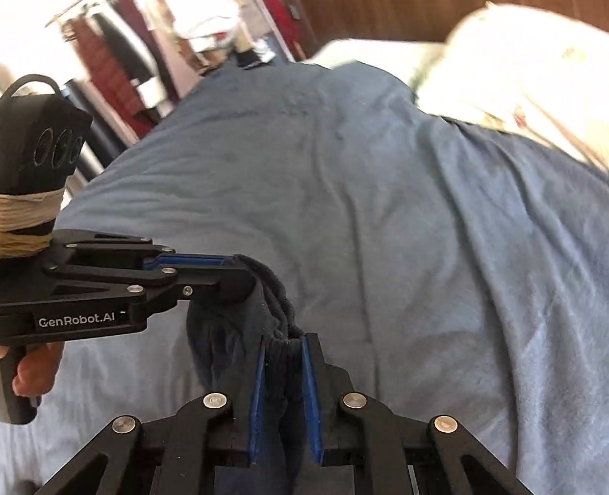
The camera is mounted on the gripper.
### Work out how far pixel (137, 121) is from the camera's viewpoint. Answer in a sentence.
The picture puts pixel (137, 121) at a depth of 111.8 cm.

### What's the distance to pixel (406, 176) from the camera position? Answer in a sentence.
From the viewpoint of this photo, pixel (406, 176) is 37.3 cm away.

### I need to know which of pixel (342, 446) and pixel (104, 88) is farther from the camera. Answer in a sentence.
Comparing how far pixel (342, 446) and pixel (104, 88) are from the camera, the farther is pixel (104, 88).

